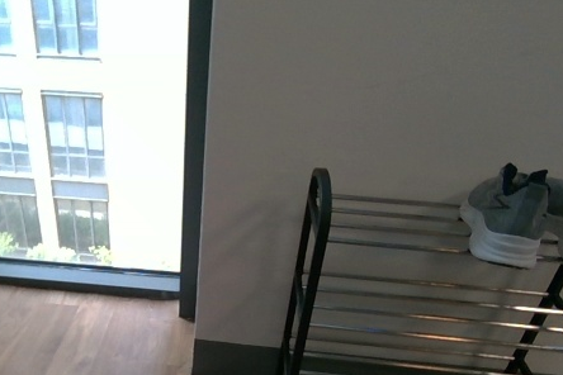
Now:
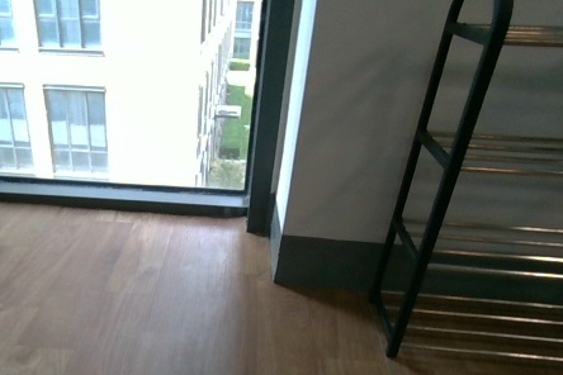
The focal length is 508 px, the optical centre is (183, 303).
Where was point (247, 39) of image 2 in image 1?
hidden
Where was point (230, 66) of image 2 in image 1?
hidden
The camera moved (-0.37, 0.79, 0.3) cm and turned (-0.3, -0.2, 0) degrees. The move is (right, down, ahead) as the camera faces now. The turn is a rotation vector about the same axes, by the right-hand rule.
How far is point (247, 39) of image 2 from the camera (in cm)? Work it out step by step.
Match in image 1: hidden, so can't triangulate
Estimated depth: about 130.4 cm
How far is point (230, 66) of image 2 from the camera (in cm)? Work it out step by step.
Match in image 1: hidden, so can't triangulate
Estimated depth: about 134.6 cm
